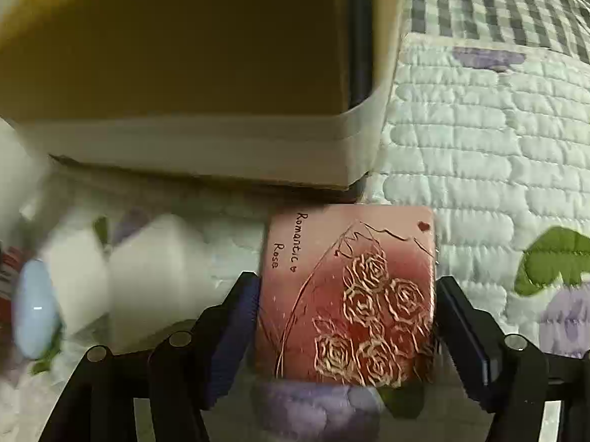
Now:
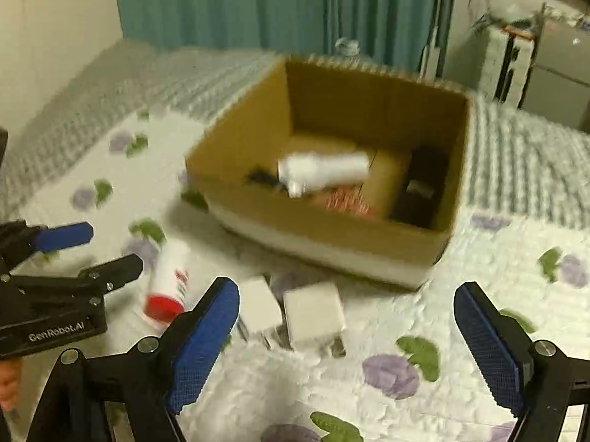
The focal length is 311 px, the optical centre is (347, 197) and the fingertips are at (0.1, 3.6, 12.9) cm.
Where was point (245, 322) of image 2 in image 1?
[62, 313]
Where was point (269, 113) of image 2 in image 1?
out of view
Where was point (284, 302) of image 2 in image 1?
[111, 265]
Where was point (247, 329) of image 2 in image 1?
[65, 324]
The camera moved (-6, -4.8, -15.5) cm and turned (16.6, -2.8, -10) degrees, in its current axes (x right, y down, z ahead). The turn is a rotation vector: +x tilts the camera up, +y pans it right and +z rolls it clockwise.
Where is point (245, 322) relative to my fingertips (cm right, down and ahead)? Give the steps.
In image 1: (62, 313)
Lens distortion: too large to triangulate
Estimated depth ≈ 23.8 cm
Right of the camera ≈ -8.6 cm
Down from the camera ≈ 10.6 cm
Offset = (right, down, depth) - fingertips = (-8.6, 10.6, 23.8) - (0.1, 3.6, 12.9) = (-8.7, 7.0, 10.9) cm
Between the fingers? no
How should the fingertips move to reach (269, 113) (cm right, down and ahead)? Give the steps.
In image 1: out of view, so can't triangulate
Estimated depth ≈ 34.2 cm
Right of the camera ≈ -9.0 cm
Down from the camera ≈ -9.8 cm
Offset = (right, down, depth) - fingertips = (-9.0, -9.8, 34.2) - (0.1, 3.6, 12.9) = (-9.1, -13.4, 21.3) cm
Between the fingers? no
